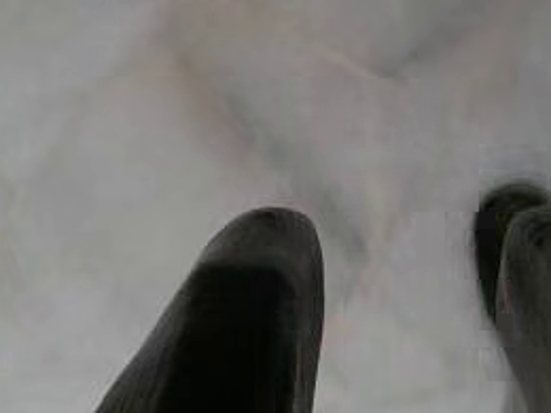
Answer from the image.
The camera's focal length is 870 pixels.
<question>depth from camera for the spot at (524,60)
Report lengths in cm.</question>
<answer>64.3 cm or so.</answer>
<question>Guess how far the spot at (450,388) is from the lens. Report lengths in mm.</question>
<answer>It's 661 mm away.</answer>
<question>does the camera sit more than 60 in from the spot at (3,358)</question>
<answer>nope</answer>
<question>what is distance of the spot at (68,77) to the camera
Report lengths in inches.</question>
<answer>Somewhere near 29.1 in.</answer>
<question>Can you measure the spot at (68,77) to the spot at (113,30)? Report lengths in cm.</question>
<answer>They're about 5.5 cm apart.</answer>
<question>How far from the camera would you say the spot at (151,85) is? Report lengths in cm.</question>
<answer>The spot at (151,85) sits about 71.9 cm away.</answer>
